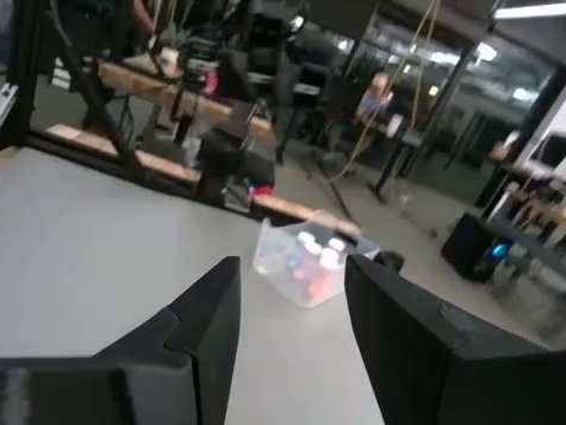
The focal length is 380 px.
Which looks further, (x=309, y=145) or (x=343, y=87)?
(x=309, y=145)

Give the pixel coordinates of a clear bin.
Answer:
(309,260)

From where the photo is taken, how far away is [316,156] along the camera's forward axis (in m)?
4.51

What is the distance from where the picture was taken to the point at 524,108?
185.05 inches

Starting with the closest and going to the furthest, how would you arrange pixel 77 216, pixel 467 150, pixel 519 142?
pixel 77 216, pixel 519 142, pixel 467 150

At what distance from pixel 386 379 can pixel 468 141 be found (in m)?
5.36

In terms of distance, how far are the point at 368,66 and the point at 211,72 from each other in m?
4.45

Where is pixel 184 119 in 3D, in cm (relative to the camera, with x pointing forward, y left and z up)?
(161.9, 42.3, 39.6)

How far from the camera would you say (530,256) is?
3.48 meters

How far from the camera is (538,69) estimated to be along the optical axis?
4531mm

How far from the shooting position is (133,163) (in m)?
0.68

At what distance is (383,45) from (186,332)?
16.140 feet

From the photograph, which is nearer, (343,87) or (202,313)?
(202,313)

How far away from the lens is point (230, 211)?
748 millimetres

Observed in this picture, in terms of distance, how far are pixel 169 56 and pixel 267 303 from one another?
6.922 ft

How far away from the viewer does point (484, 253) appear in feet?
10.90

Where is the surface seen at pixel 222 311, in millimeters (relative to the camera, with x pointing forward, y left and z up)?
(75, 12, -19)

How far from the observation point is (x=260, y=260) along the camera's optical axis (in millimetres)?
614
